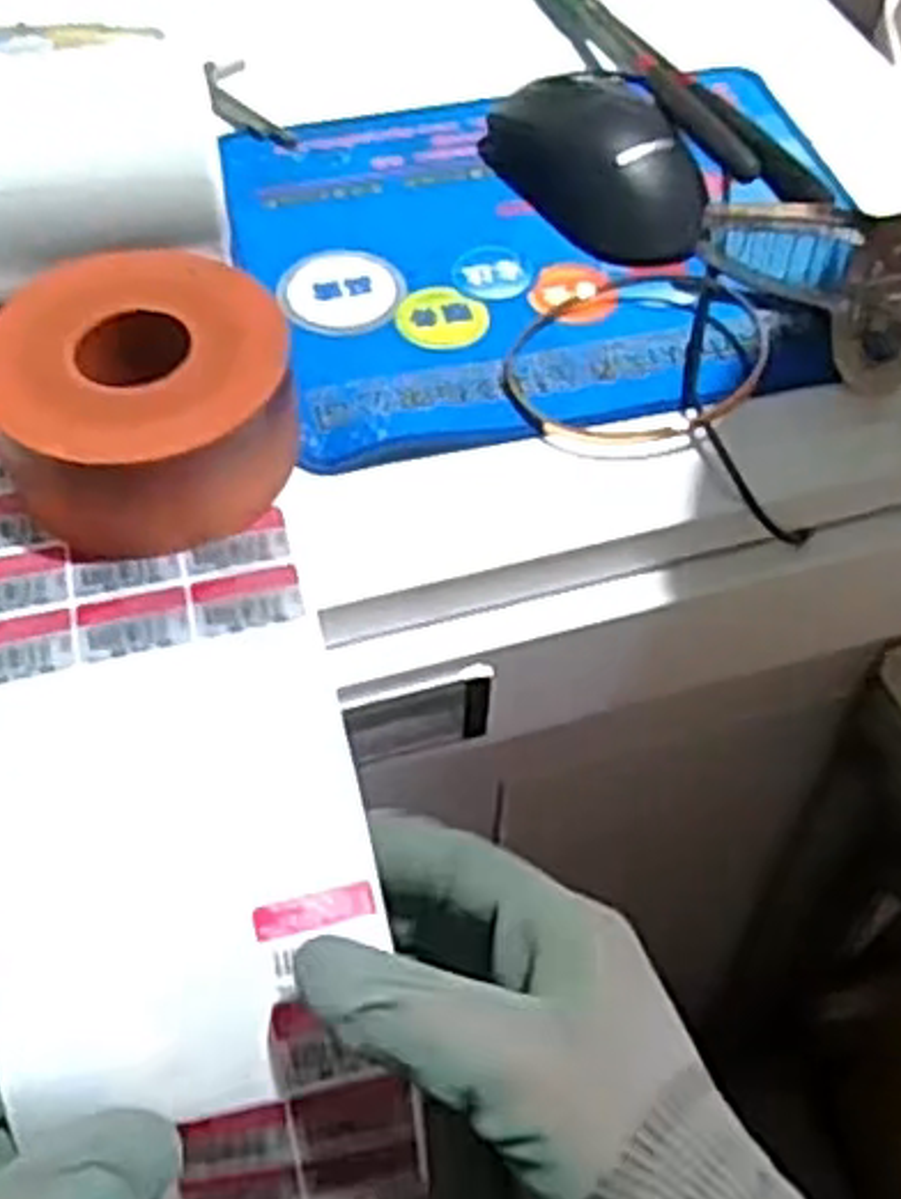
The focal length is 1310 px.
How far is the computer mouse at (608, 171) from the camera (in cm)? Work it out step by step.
Endpoints: (516, 90), (695, 255)
Physical span ≈ 10.1 cm
Apparent span = √((695 - 516)² + (255 - 90)²) = 243 px
Depth = focal length · physical span / apparent span = 1310 · 10.1 / 243 = 54.4 cm
